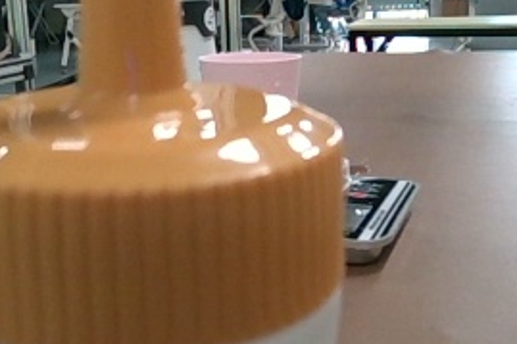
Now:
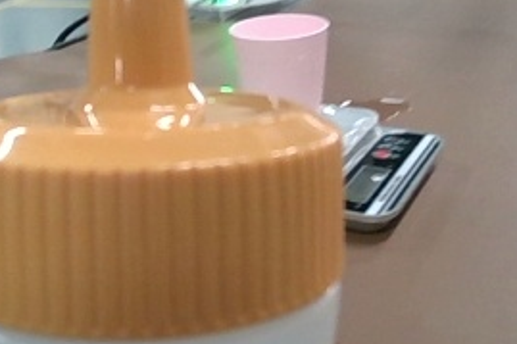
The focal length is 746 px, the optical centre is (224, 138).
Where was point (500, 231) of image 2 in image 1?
[500, 256]
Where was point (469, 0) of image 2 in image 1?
[399, 97]
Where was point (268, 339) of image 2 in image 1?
moved
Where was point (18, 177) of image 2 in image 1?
moved
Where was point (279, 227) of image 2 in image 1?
moved
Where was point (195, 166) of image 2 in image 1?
moved
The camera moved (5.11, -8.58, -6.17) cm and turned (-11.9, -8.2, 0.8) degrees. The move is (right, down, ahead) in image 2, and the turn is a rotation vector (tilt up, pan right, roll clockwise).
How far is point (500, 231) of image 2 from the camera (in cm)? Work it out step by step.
In image 1: (500, 256)
Lens distortion: small
With the camera's turn undone = (500, 256) rotated by (11.9, 8.2, -0.8) degrees = (626, 98)
Parallax in y = 98 − 231 = -133 px
Pixels from centre = 98 − 138 = -40 px
Depth = (focal length × move down − pixels from centre × move ahead) / parallax = (746 × (-8.58) − (-40) × (-6.17)) / (-133) = (-6400.68 − 246.8) / (-133) = -6647.48 / (-133) = 50.0 cm
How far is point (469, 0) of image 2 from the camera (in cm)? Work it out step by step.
In image 1: (399, 97)
Lens distortion: small
With the camera's turn undone = (399, 97) rotated by (11.9, 8.2, -0.8) degrees = (523, -72)
Parallax in y = -72 − 0 = -72 px
Pixels from centre = -72 − 138 = -210 px
Depth = (focal length × move down − pixels from centre × move ahead) / parallax = (746 × (-8.58) − (-210) × (-6.17)) / (-72) = (-6400.68 − 1295.7) / (-72) = -7696.38 / (-72) = 106.9 cm
